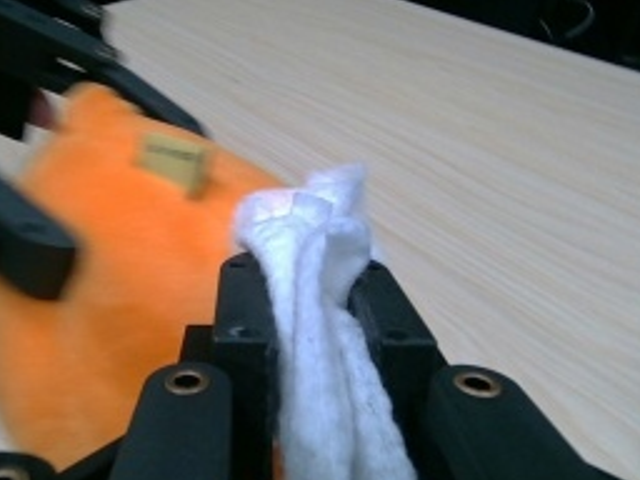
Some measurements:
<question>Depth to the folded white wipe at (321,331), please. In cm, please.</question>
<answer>8.3 centimeters</answer>
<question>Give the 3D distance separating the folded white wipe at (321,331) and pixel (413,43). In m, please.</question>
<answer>0.472 meters</answer>
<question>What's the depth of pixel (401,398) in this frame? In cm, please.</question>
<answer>7.7 centimeters</answer>
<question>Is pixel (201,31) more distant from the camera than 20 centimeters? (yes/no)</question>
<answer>Yes</answer>
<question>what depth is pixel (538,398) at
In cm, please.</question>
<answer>22.8 centimeters</answer>
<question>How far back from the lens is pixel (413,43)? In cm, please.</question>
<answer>50.7 centimeters</answer>
